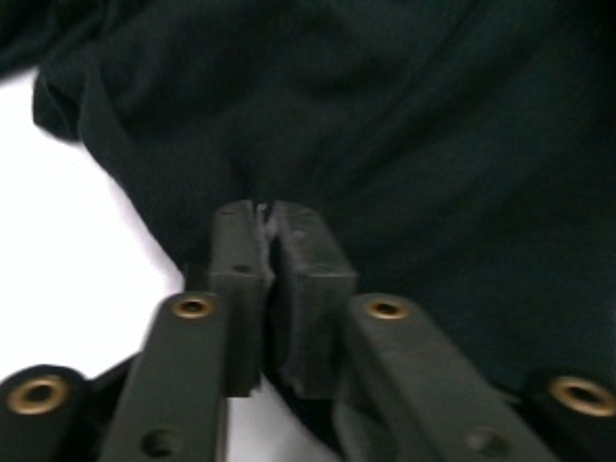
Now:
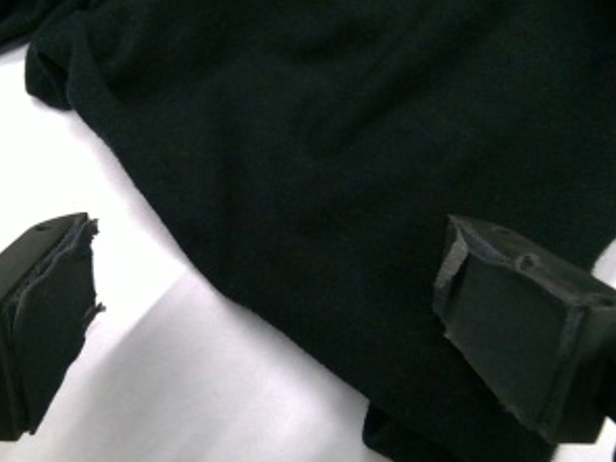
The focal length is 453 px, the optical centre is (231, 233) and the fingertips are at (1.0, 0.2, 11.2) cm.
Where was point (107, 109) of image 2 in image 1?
[121, 150]
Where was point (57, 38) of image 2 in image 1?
[69, 71]
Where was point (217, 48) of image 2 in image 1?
[234, 81]
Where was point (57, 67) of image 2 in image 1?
[68, 102]
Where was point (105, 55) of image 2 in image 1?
[118, 90]
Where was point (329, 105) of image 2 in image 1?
[346, 144]
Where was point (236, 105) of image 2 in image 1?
[250, 142]
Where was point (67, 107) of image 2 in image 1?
[75, 138]
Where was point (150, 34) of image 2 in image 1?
[165, 65]
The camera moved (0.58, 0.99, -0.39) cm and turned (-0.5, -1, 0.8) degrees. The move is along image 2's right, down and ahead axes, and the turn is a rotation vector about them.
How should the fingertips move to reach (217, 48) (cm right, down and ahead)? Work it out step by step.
In image 1: (234, 81)
Lens distortion: small
Corrected for the turn = (234, 81) rotated by (0.5, 1, -0.8) degrees = (240, 76)
Parallax in y = 76 - 48 = 28 px
Pixels from centre = 76 - 233 = -157 px
Depth = (focal length * move down - pixels from centre * move ahead) / parallax = (453 * 0.99 - (-157) * (-0.39)) / 28 = (448.47 - 61.23) / 28 = 387.24 / 28 = 13.8 cm
Right of the camera = (x - centre x) * depth / focal length = (217 - 231) * 13.8 / 453 = -0.4 cm
Down from the camera = (y - centre y) * depth / focal length = (48 - 233) * 13.8 / 453 = -5.6 cm
From the fingertips = (right, down, depth) - fingertips = (-0.4, -5.6, 13.8) - (1.0, 0.2, 11.2) = (-1.4, -5.8, 2.6) cm
Between the fingers? no
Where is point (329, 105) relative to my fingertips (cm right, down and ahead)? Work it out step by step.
In image 1: (346, 144)
Lens distortion: small
Corrected for the turn = (346, 144) rotated by (0.5, 1, -0.8) degrees = (353, 138)
Parallax in y = 138 - 105 = 33 px
Pixels from centre = 138 - 233 = -95 px
Depth = (focal length * move down - pixels from centre * move ahead) / parallax = (453 * 0.99 - (-95) * (-0.39)) / 33 = (448.47 - 37.05) / 33 = 411.42 / 33 = 12.5 cm
Right of the camera = (x - centre x) * depth / focal length = (329 - 231) * 12.5 / 453 = 2.7 cm
Down from the camera = (y - centre y) * depth / focal length = (105 - 233) * 12.5 / 453 = -3.5 cm
From the fingertips = (right, down, depth) - fingertips = (2.7, -3.5, 12.5) - (1.0, 0.2, 11.2) = (1.7, -3.7, 1.3) cm
Between the fingers? no
